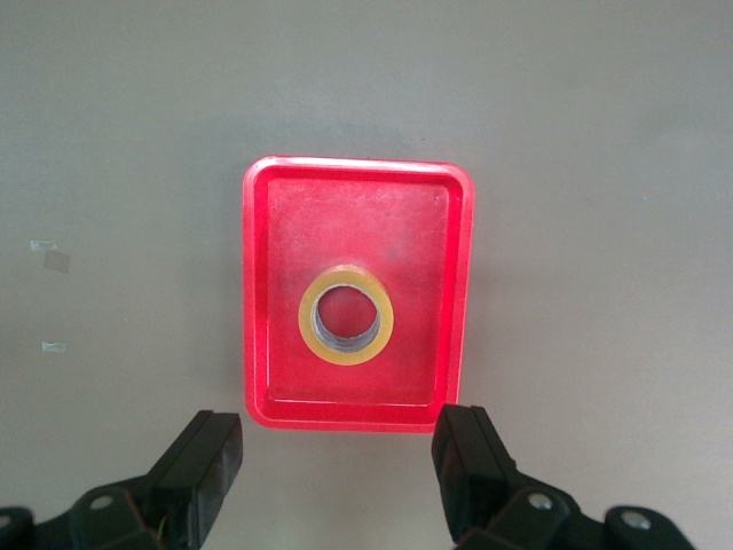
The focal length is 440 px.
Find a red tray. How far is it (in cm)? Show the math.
Pixel: (375, 229)
Endpoints: (350, 430), (359, 161)
Span in pixels = sqrt((359 - 350)^2 + (430 - 161)^2) = 269 px
Actual span ≈ 32.8 cm
Depth = focal length * actual span / span in pixels = 440 * 32.8 / 269 = 53.7 cm
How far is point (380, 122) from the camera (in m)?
0.519
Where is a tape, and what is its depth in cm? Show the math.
Pixel: (339, 350)
Endpoints: (346, 265), (346, 364)
Span in pixels = 364 - 265 = 99 px
Actual span ≈ 11.6 cm
Depth = focal length * actual span / span in pixels = 440 * 11.6 / 99 = 51.6 cm
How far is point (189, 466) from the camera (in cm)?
15.7
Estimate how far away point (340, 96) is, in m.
0.514
